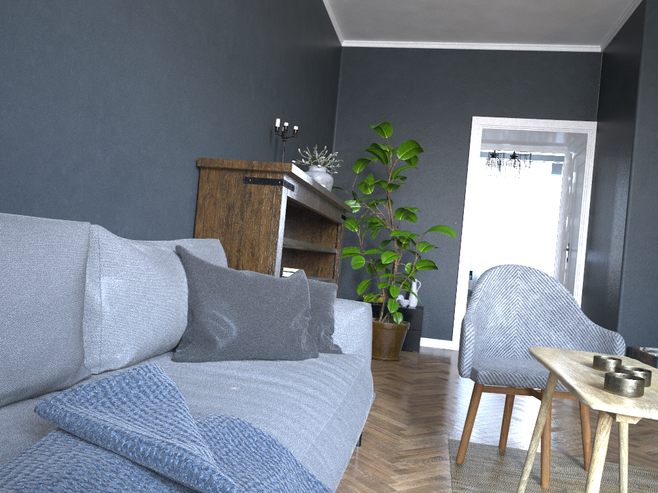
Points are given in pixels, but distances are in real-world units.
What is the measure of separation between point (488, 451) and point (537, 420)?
84cm

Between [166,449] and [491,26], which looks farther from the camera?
[491,26]

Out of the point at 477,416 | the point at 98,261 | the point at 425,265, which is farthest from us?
the point at 425,265

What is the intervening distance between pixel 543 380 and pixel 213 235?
5.05 feet

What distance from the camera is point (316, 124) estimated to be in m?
5.02

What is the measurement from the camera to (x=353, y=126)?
19.0 feet

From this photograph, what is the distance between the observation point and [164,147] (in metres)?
2.35

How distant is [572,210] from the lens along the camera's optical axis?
6.07m

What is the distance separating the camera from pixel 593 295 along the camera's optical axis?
493 cm

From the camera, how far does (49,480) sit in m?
0.68

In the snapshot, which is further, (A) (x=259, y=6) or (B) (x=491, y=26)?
(B) (x=491, y=26)

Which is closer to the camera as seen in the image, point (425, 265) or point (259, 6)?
point (259, 6)

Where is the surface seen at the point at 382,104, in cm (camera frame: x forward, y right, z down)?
(574, 54, -153)

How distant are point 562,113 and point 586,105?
0.23 m

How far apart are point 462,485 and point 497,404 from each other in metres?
1.44

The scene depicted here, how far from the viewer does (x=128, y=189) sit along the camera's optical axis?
82.9 inches

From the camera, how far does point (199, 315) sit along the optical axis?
166 centimetres

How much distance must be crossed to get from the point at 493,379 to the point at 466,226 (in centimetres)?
360

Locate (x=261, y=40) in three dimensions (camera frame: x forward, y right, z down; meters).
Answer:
(3.39, -0.40, -1.28)

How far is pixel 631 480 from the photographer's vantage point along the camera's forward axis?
223 cm

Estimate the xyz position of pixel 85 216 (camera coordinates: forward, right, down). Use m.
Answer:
(1.86, -0.79, -0.13)

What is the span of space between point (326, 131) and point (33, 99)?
158 inches

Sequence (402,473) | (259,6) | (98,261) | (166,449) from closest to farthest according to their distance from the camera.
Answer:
(166,449) < (98,261) < (402,473) < (259,6)
